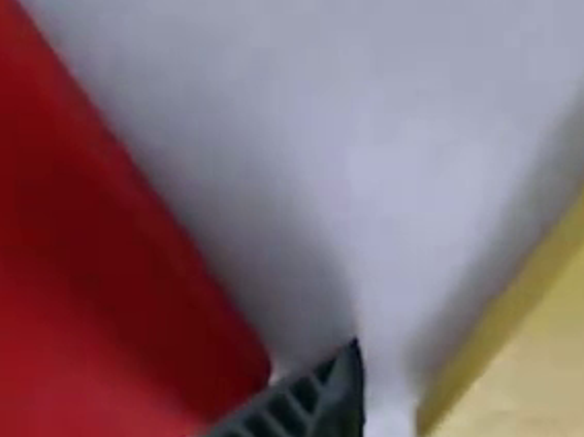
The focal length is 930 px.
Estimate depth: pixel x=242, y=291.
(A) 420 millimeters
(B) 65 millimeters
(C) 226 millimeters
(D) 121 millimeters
(D)
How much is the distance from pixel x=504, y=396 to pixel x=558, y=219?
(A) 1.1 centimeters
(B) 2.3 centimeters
(B)
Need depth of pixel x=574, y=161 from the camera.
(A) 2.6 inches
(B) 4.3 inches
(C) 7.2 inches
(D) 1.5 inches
(B)
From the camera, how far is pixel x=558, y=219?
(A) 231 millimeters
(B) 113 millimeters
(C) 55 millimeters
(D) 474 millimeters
(B)
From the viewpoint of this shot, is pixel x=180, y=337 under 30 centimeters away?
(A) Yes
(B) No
(A)
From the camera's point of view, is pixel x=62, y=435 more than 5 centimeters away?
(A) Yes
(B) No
(A)
